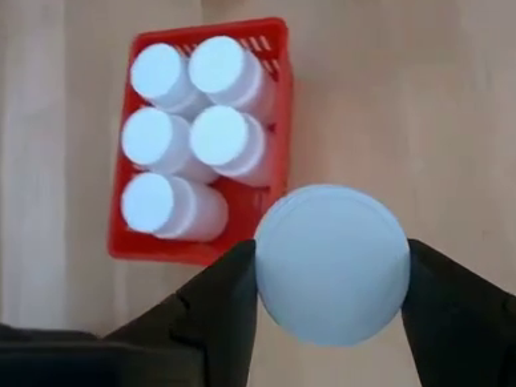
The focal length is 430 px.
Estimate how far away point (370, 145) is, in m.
0.30
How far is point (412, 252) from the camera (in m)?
0.10
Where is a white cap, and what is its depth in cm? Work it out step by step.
Pixel: (333, 266)
Endpoints: (332, 185), (332, 345)
Size in the image = 345 - 185 = 160 px
Real size: about 3.7 cm
Depth = focal length * real size / size in the image = 430 * 3.7 / 160 = 9.9 cm
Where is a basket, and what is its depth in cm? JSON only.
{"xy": [258, 33], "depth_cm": 27.7}
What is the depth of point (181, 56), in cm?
27.1
